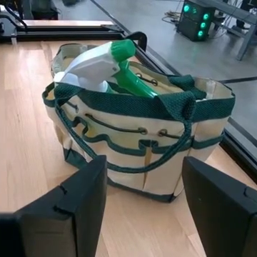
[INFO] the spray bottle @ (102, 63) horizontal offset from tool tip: Left: 3.3 cm.
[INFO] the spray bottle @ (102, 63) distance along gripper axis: 11.8 cm.
